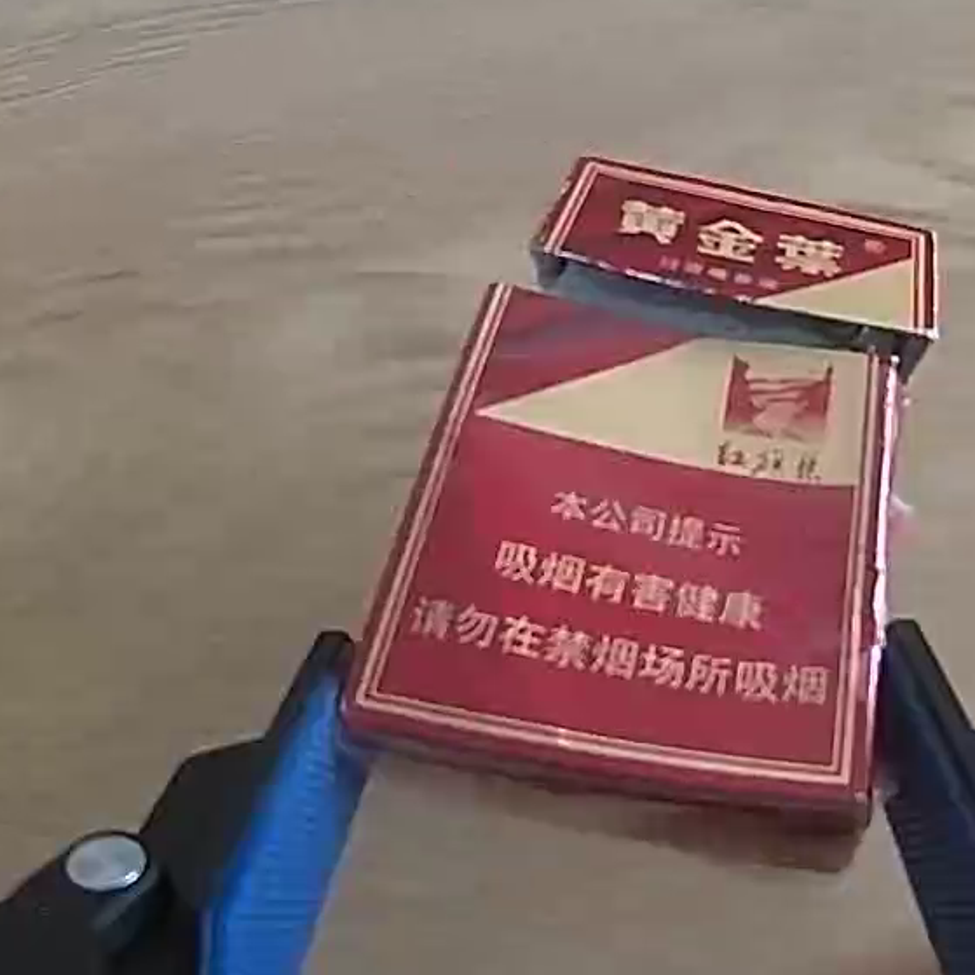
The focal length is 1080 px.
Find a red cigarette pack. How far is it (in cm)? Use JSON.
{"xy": [637, 560], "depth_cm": 11.7}
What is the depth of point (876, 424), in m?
0.13
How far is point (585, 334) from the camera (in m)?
0.14
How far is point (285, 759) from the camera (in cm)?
9.0
